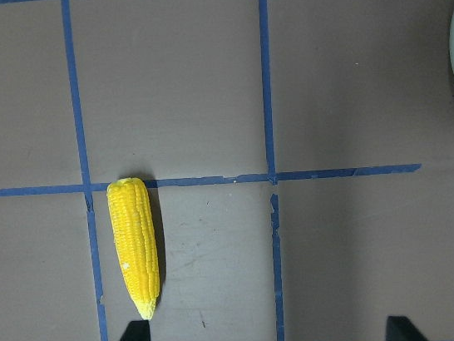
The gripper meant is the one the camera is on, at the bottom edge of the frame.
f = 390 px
Vertically, in the tool's frame, how far is it from the tool tip's line to the corn seen at (128,200), in cm? Answer in a sentence.
Answer:
Moving 1.0 cm up aligns it.
what's the side-to-side gap from the fingers to the corn seen at (128,200)
[cm] Tell me briefly.
Answer:
Should be 14.4 cm left.
